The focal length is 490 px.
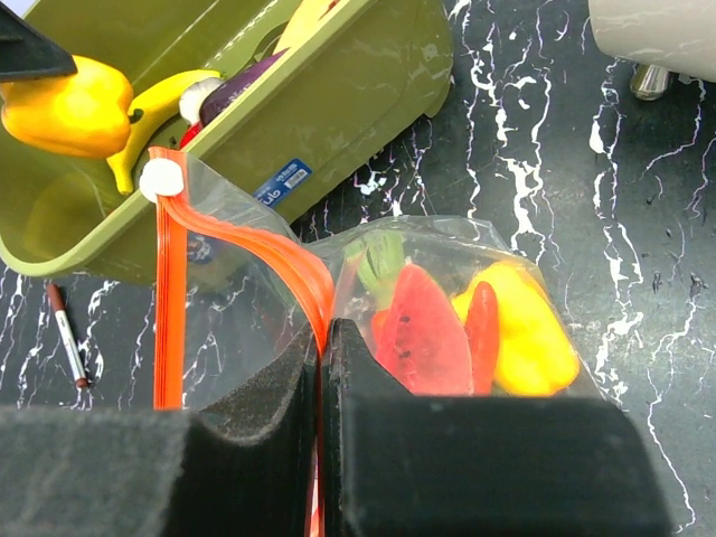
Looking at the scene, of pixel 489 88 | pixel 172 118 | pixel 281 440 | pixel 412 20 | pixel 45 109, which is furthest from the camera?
pixel 172 118

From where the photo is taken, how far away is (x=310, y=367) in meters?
0.115

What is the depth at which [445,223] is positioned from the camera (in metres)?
0.385

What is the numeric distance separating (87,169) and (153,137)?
0.077m

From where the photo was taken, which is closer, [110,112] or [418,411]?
[418,411]

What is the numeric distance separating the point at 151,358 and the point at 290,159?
10.42 inches

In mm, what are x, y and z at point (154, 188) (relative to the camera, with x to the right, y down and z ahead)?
(-77, -30, 182)

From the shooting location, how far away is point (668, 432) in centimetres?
29.2

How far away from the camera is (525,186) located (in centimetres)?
37.0

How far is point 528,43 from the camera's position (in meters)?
0.401

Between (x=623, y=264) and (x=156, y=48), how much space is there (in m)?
0.478

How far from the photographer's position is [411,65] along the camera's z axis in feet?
1.119

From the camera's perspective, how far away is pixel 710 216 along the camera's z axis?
313 millimetres

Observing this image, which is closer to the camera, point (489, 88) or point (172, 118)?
point (489, 88)

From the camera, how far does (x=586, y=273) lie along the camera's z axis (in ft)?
1.100

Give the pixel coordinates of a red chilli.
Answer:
[482,320]

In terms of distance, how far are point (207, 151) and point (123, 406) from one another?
0.315 m

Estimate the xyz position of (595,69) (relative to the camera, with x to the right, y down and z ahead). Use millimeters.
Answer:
(182, -152, 371)

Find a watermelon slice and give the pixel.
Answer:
(424, 331)
